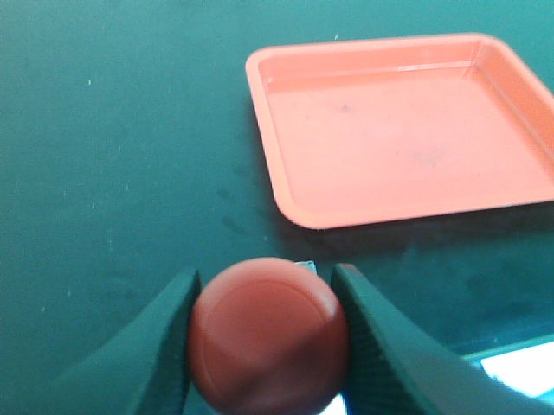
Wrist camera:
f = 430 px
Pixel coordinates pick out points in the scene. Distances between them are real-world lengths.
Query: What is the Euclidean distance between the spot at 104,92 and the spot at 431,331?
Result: 0.429 m
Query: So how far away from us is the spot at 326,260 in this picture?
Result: 0.373 m
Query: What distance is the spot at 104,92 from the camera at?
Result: 0.508 m
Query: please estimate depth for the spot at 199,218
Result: 0.396 m
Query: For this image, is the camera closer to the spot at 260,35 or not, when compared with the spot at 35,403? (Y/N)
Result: N
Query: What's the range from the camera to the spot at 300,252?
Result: 0.377 m
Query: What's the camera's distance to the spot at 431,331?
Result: 0.339 m
